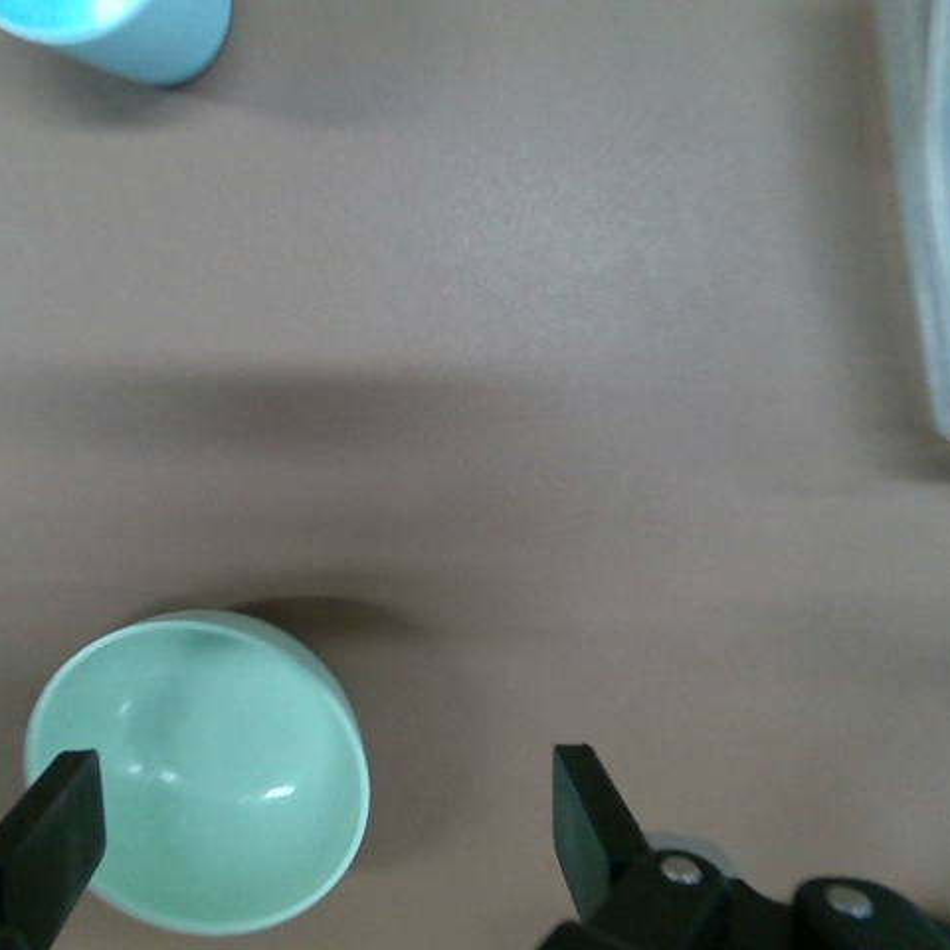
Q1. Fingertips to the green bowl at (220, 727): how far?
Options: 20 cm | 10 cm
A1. 20 cm

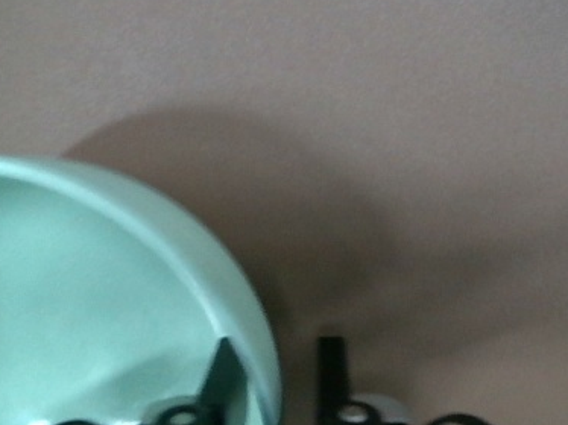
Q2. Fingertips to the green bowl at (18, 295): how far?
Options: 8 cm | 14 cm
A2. 8 cm

